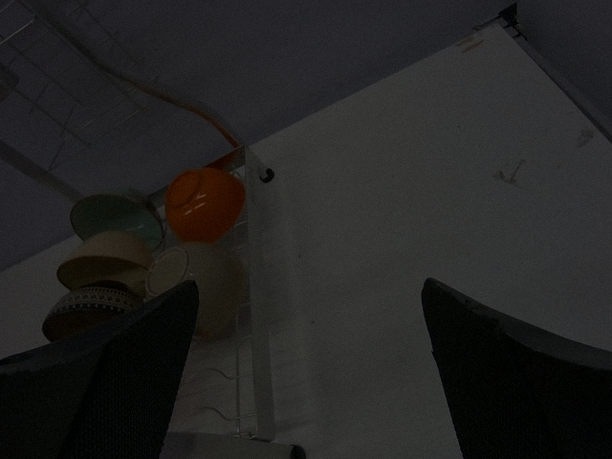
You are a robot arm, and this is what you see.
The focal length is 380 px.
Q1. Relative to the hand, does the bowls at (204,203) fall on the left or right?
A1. left

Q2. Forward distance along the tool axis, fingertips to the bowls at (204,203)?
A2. 0.244 metres

